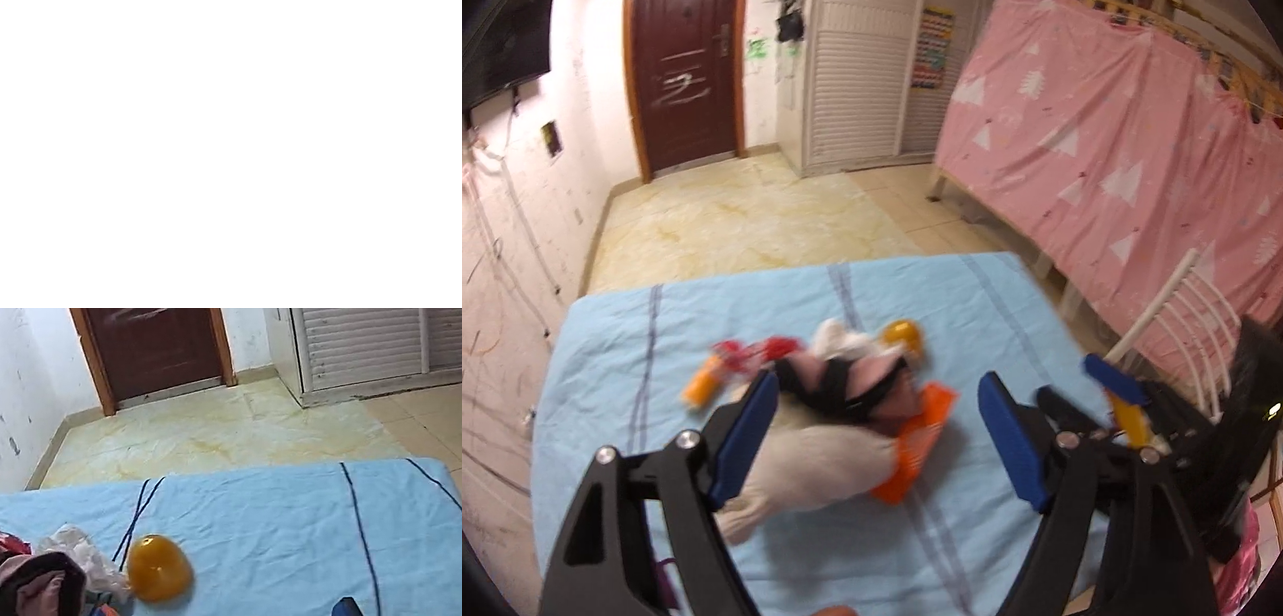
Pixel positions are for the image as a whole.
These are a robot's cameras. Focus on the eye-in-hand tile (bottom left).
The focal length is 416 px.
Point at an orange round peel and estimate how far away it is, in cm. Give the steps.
Pixel: (158, 567)
Edges: (140, 537), (172, 600)
Apparent size = sqrt((172 - 140)^2 + (600 - 537)^2) = 71 px
True size: about 4.3 cm
Distance from the camera = focal length * true size / apparent size = 416 * 4.3 / 71 = 25.2 cm
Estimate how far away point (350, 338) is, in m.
1.935
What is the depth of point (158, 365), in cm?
256.3
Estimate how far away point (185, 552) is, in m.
0.277
